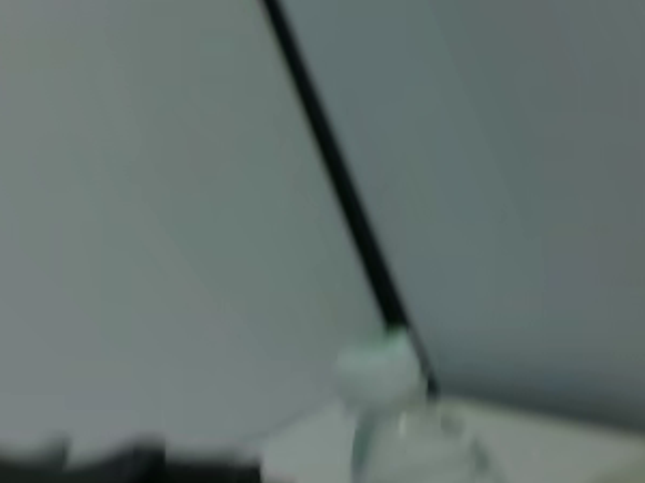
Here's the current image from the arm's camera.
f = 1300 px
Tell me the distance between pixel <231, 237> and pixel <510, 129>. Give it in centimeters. 26.4 cm.
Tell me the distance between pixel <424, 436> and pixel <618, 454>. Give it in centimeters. 30.7 cm.
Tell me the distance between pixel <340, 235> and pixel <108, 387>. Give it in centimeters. 21.8 cm.
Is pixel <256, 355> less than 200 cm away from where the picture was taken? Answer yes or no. Yes.
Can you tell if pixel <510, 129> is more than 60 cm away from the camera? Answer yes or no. Yes.
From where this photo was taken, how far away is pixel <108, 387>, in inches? 36.0 in.
